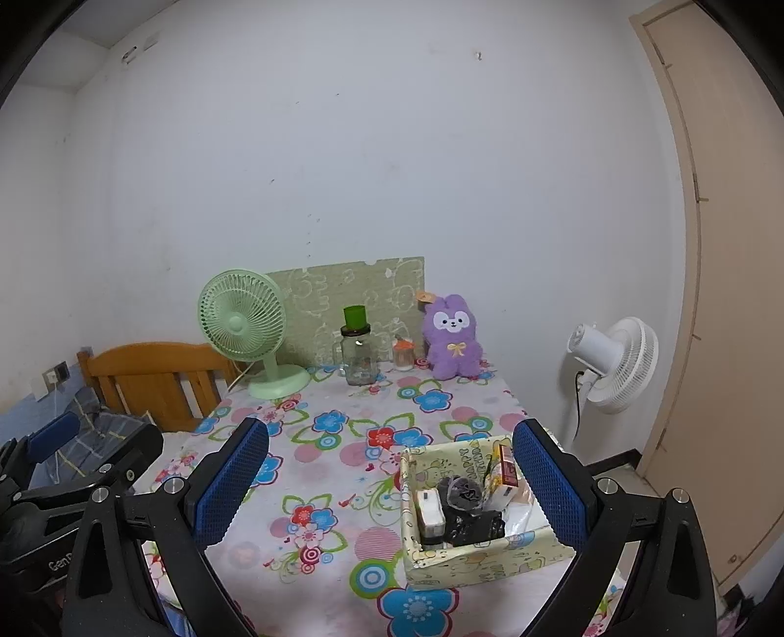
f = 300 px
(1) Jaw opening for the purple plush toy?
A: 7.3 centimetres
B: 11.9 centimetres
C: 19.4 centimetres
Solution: B
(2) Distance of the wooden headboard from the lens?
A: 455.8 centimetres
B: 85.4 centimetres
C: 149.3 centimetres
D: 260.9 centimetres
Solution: B
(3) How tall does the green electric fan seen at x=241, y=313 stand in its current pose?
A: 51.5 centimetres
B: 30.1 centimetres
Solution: B
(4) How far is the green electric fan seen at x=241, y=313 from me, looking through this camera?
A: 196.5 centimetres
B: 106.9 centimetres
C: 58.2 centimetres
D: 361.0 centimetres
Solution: C
